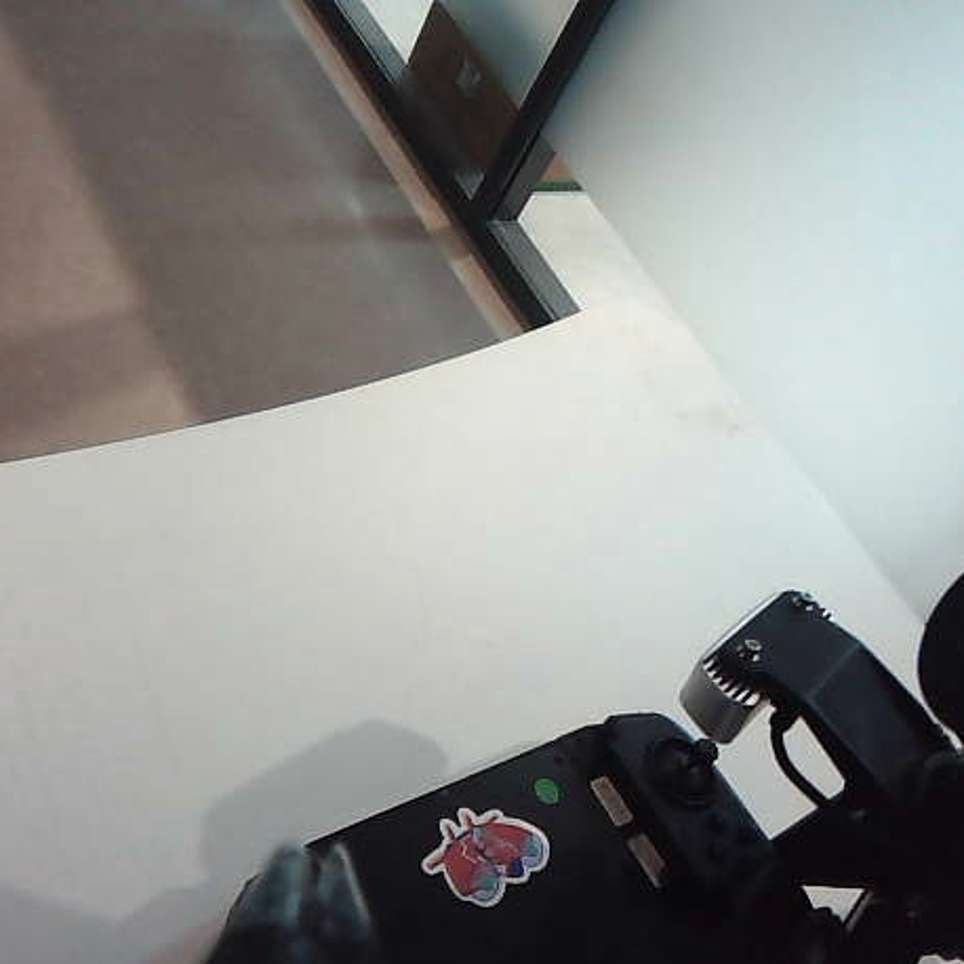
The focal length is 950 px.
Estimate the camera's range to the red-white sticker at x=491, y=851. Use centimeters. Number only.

34.7

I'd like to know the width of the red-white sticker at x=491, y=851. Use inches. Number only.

1.3

